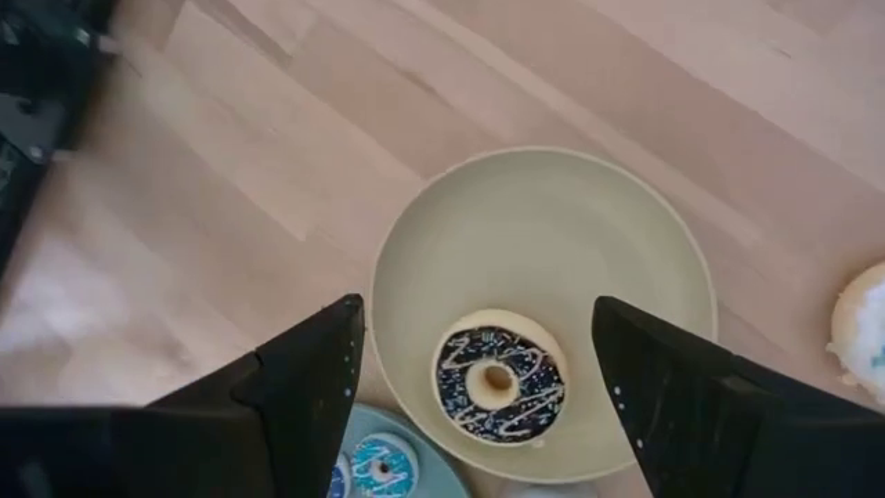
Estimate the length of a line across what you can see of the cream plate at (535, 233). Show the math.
Actual span ≈ 19.7 cm
Edges: (444, 448), (627, 172)
Span in the image = √((627 - 444)² + (448 - 172)²) = 331 px
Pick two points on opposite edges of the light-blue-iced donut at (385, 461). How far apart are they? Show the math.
Actual span ≈ 4.7 cm
Edges: (351, 465), (418, 465)
Span in the image = 418 - 351 = 67 px
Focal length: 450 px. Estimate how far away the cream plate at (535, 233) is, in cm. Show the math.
Depth = focal length · actual span / span in the image = 450 · 19.7 / 331 = 26.8 cm
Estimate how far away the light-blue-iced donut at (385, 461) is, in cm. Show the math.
Depth = focal length · actual span / span in the image = 450 · 4.7 / 67 = 31.6 cm
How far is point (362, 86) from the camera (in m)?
0.30
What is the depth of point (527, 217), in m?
0.27
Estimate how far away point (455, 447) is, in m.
0.28
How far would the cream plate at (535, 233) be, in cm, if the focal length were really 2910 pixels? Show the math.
Depth = focal length · actual span / span in the image = 2910 · 19.7 / 331 = 173.2 cm
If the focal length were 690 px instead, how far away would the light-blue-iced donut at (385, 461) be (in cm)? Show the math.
Depth = focal length · actual span / span in the image = 690 · 4.7 / 67 = 48.4 cm
